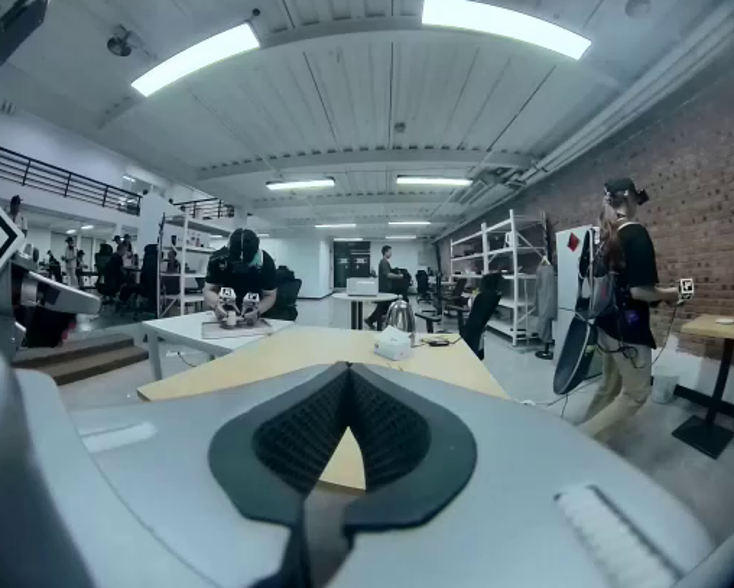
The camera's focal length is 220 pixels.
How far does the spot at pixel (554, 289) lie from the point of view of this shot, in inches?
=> Approximately 86.7 inches.
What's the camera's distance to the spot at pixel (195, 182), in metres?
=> Somewhere near 2.954 metres.
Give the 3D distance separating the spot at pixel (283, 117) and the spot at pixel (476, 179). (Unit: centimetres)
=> Straight line: 300.4 centimetres.
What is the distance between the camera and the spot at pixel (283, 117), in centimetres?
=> Approximately 188.7 centimetres.
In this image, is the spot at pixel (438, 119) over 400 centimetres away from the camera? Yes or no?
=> No.
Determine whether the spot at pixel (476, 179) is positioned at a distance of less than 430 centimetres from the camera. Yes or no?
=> Yes.
